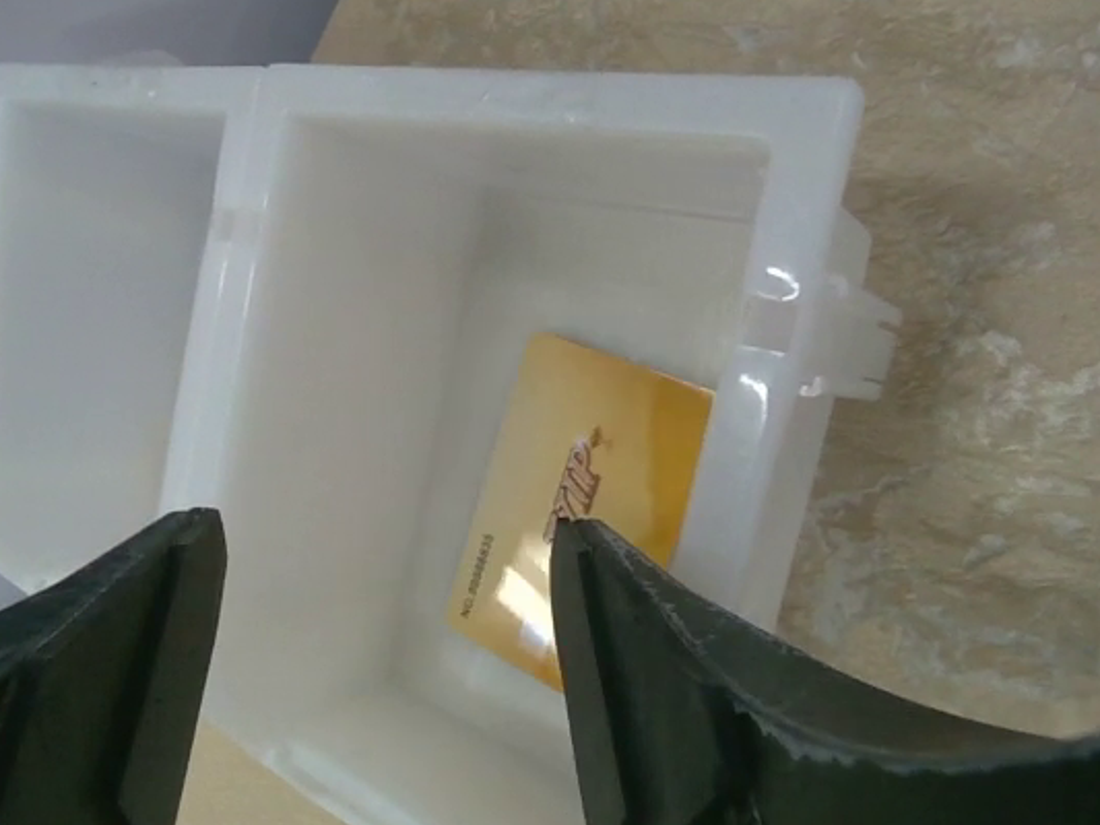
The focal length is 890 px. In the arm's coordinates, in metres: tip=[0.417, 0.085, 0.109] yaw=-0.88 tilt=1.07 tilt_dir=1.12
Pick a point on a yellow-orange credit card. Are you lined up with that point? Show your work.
Yellow-orange credit card: pixel (585, 496)
Going straight down, the gripper lands at: (619, 510)
Error right in the image ≈ -0.007 m
Error up in the image ≈ 0.004 m
Image right, in the arm's axes = (cos(yaw), sin(yaw)) = (cos(-0.88), sin(-0.88)) = (0.637, -0.771)
Image up, in the arm's axes = (-sin(yaw), cos(yaw)) = (0.771, 0.637)
Move = error right × image right + error up × image up = -0.007 × (0.637, -0.771) + 0.004 × (0.771, 0.637) = (-0.001, 0.008) m
New position = tip + move = (0.417, 0.085) + (-0.001, 0.008) = (0.416, 0.093) m
Distance to move = √((-0.001)² + 0.008²) = 0.008 m
Lined up (within 0.02 m)? 0.008 < 0.02, so yes
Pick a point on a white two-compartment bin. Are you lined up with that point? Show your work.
White two-compartment bin: pixel (535, 93)
Going straight down, the gripper lands at: (619, 510)
Error right in the image ≈ 0.022 m (measured in the arm's xy plane; from this camera angle, the point appears left of the landing spot)
Error up in the image ≈ 0.075 m
Image right, in the arm's axes = (cos(yaw), sin(yaw)) = (cos(-0.88), sin(-0.88)) = (0.637, -0.771)
Image up, in the arm's axes = (-sin(yaw), cos(yaw)) = (0.771, 0.637)
Move = error right × image right + error up × image up = 0.022 × (0.637, -0.771) + 0.075 × (0.771, 0.637) = (0.072, 0.031) m
New position = tip + move = (0.417, 0.085) + (0.072, 0.031) = (0.489, 0.116) m
Distance to move = √(0.072² + 0.031²) = 0.078 m
Lined up (within 0.02 m)? 0.078 ≥ 0.02, so no
